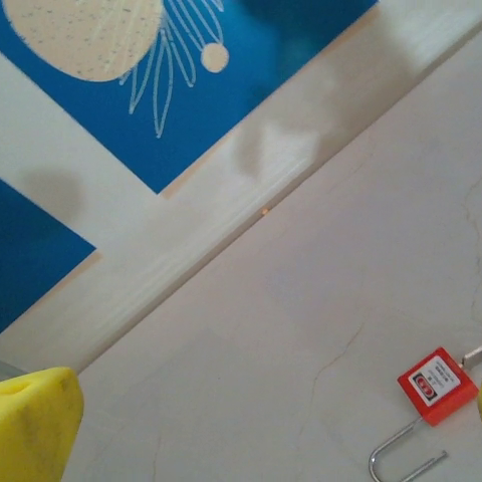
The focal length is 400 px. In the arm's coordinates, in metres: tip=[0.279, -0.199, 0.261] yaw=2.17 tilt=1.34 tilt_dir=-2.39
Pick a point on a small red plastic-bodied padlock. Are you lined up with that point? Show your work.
Small red plastic-bodied padlock: pixel (438, 387)
Spot straight below the gripper: below the picture
Gap right in the picture ~ -0.003 m
Gap up in the picture ~ 0.100 m
Picture right, in the arm's axes = (cos(yaw), sin(yaw)) = (cos(2.17), sin(2.17)) = (-0.564, 0.826)
Picture up, in the arm's axes = (-sin(yaw), cos(yaw)) = (-0.826, -0.564)
Move = gap right * picture right + gap up * picture up = -0.003 * (-0.564, 0.826) + 0.100 * (-0.826, -0.564) = (-0.081, -0.059) m
Goal = tip + move = (0.279, -0.199) + (-0.081, -0.059) = (0.198, -0.258) m
Length of the move = sqrt((-0.081)**2 + (-0.059)**2) = 0.100 m
Lined up (within 0.02 m)? 0.100 >= 0.02, so no
